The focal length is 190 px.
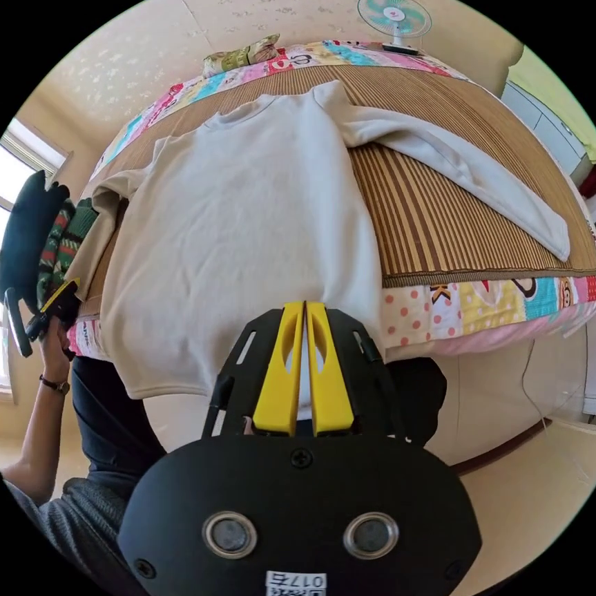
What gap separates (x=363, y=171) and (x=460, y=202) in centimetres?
14.9

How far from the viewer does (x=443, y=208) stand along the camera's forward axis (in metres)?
0.203

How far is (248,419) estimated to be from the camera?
58 mm

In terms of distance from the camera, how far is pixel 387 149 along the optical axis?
0.241 metres

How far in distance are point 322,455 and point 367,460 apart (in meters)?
0.013

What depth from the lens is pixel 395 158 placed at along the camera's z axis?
0.234 meters

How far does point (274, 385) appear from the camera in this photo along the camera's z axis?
0.069 m

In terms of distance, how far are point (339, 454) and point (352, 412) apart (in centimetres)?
1.9

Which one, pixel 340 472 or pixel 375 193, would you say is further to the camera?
pixel 375 193

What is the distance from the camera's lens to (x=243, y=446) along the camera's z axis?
0.145 feet

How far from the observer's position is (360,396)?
6.4 cm

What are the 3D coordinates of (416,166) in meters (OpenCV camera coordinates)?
(0.180, -0.203, 0.224)

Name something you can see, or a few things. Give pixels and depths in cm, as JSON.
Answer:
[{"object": "striped bamboo mat", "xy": [439, 227], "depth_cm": 19.7}]

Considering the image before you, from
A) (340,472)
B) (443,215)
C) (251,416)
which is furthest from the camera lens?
(443,215)

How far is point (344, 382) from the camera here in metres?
0.069

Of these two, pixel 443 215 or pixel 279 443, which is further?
pixel 443 215

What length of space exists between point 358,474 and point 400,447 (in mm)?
15

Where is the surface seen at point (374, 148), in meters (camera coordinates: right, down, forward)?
(0.122, -0.244, 0.246)
